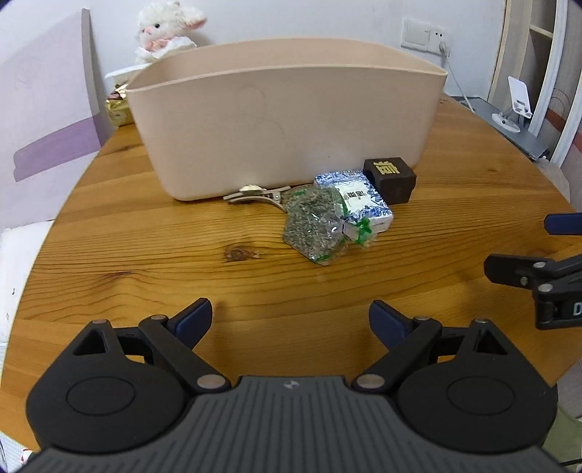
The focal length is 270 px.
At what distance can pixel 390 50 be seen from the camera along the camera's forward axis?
0.901ft

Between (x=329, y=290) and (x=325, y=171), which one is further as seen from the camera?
(x=325, y=171)

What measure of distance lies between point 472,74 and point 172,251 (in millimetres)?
956

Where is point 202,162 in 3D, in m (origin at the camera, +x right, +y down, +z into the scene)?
(-0.071, -0.059, 0.203)

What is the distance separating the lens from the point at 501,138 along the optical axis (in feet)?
1.244

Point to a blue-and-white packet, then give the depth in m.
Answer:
(358, 200), 0.209 m

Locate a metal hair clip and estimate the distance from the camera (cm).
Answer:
(254, 192), 22.6 cm

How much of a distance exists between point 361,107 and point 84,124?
2.095 feet

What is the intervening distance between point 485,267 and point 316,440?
160mm

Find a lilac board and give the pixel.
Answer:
(47, 120)

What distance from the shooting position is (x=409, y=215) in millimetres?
231

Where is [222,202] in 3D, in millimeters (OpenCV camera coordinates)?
(-64, -31, 243)

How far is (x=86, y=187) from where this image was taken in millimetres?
277

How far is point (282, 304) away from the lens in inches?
6.92

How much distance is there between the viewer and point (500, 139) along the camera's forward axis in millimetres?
377

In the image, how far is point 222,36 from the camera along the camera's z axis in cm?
49.2

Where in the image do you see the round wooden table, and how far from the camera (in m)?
(145, 262), 0.198 m

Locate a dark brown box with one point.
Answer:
(391, 177)

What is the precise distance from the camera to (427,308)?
16.9 cm

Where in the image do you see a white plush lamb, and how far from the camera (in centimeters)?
(163,28), 37.0 centimeters

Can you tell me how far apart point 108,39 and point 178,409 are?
0.758 m

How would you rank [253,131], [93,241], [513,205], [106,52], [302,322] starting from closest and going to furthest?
[302,322] < [253,131] < [93,241] < [513,205] < [106,52]

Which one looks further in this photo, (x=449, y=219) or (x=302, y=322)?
(x=449, y=219)
